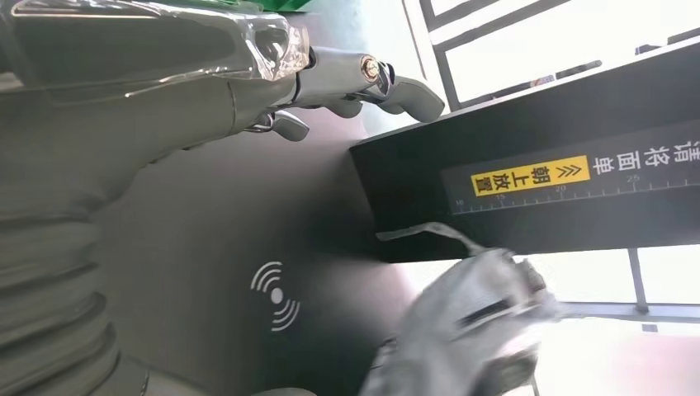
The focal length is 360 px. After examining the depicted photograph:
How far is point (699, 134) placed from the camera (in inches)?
9.60

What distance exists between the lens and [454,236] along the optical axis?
368mm

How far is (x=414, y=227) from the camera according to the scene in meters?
0.386
